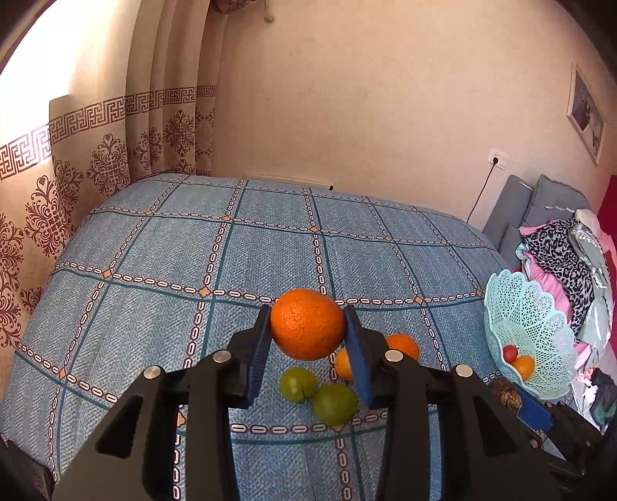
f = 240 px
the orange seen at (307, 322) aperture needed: 35 mm
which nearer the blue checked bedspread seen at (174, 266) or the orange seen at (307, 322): the orange
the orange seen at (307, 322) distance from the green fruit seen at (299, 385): 90 mm
